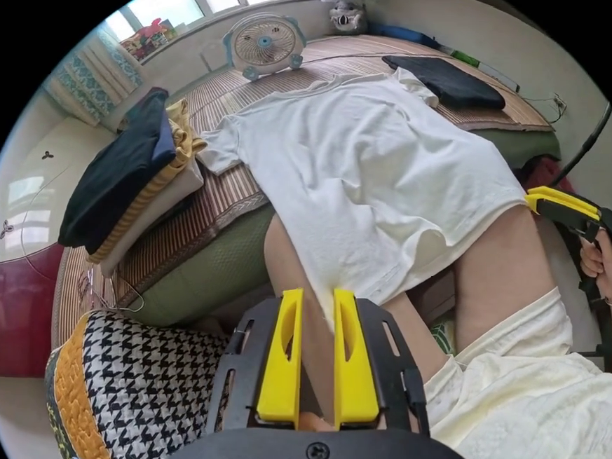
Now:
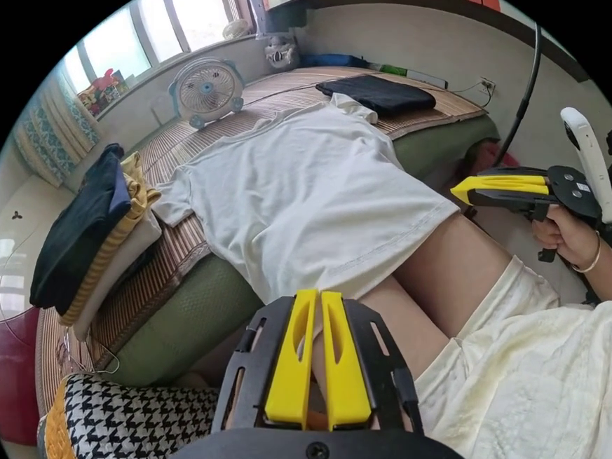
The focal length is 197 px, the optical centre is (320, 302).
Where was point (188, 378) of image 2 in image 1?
[207, 322]
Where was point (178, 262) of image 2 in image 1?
[216, 215]
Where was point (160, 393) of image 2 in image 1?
[178, 335]
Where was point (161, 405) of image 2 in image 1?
[178, 346]
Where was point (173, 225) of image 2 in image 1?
[217, 174]
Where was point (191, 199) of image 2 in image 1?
[239, 150]
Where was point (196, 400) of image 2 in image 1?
[210, 345]
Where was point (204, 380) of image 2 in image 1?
[221, 327]
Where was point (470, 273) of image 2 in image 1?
[503, 282]
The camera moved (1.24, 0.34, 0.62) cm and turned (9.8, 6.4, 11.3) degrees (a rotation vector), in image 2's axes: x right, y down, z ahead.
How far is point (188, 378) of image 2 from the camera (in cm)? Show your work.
Match in image 1: (207, 322)
Lens distortion: too large to triangulate
Depth by eye ~ 55.1 cm
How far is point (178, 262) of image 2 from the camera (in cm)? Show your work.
Match in image 1: (216, 215)
Lens distortion: too large to triangulate
Depth by eye ~ 36.3 cm
